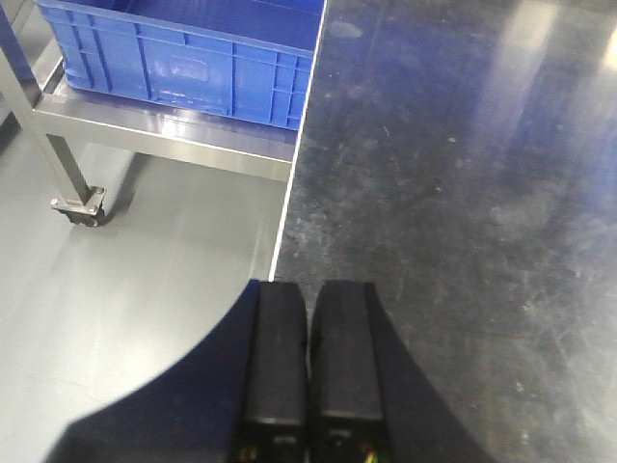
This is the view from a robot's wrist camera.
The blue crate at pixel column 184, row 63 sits 730 mm from the camera.
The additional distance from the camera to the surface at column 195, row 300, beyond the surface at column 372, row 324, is 991 mm.
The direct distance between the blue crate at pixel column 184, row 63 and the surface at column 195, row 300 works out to 563 mm.
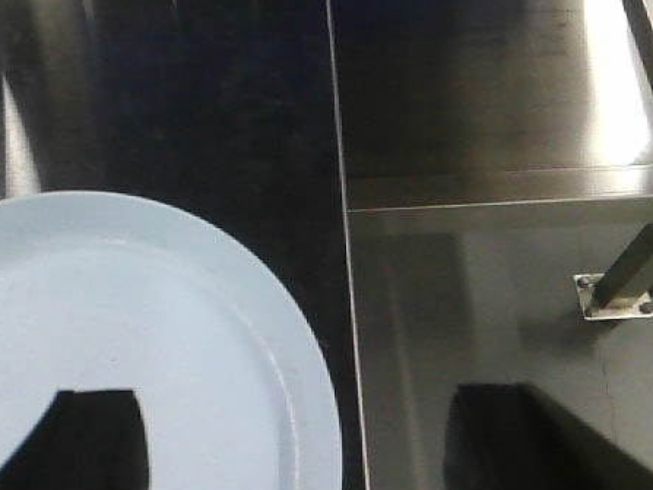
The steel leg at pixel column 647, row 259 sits 908 mm from the camera.
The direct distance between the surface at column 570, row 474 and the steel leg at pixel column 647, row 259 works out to 889 mm.
